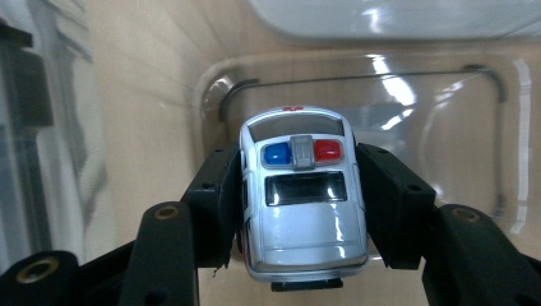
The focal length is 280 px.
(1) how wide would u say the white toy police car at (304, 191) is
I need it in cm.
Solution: 3.6 centimetres
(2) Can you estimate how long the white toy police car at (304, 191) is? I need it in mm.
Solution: 59 millimetres
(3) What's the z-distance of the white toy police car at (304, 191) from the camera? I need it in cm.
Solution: 8.5 centimetres
